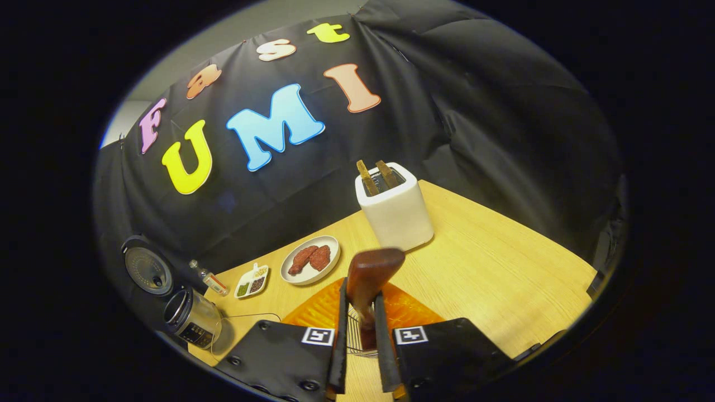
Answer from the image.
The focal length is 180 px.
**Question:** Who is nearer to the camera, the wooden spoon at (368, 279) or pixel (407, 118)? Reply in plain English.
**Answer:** Of the wooden spoon at (368, 279) and pixel (407, 118), the one in front from the camera's view is the wooden spoon at (368, 279).

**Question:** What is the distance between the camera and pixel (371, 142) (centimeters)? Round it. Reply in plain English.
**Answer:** Pixel (371, 142) is at a depth of 76 cm.

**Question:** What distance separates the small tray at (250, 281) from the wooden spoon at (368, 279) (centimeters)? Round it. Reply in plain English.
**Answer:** From the small tray at (250, 281) to the wooden spoon at (368, 279) it is 61 cm.

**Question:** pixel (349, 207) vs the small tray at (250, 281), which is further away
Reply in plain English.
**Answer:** Ranking pixel (349, 207) and the small tray at (250, 281) by depth, the farther comes out as pixel (349, 207).

